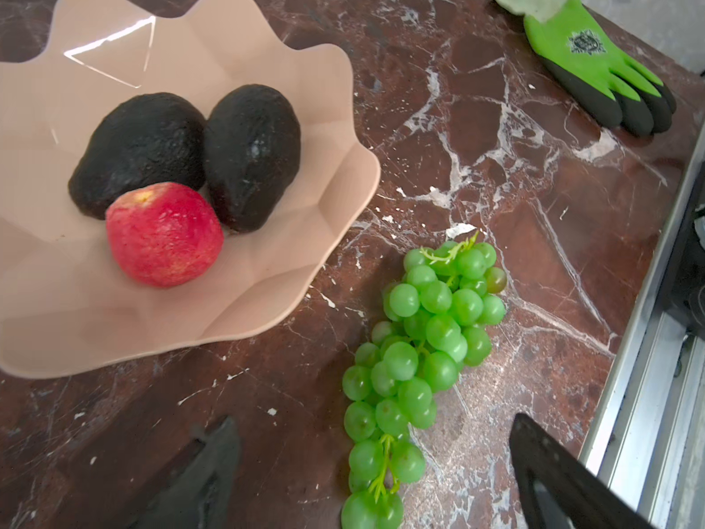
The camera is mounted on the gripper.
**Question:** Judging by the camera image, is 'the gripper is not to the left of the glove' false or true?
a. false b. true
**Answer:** a

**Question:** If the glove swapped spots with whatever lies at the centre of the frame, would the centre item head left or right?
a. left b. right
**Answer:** b

